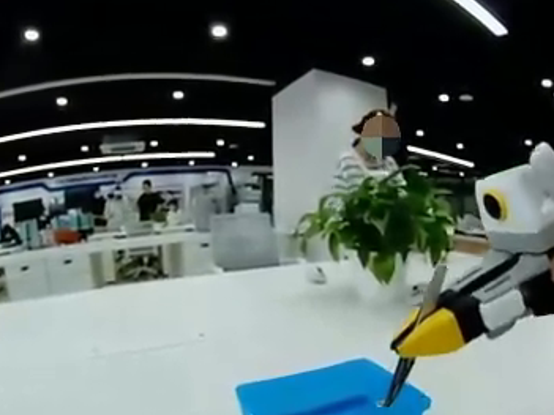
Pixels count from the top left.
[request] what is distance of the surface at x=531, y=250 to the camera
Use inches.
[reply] It's roughly 7.7 in from the lens.
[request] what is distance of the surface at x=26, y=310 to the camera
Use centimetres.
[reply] Its depth is about 73.7 cm.
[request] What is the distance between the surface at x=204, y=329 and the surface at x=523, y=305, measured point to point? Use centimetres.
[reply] Close to 57.1 cm.
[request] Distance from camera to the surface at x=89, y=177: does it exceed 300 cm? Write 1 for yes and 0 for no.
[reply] 1
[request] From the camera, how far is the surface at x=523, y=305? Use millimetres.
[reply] Estimated at 176 mm.
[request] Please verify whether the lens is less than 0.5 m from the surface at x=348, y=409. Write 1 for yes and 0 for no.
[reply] 1
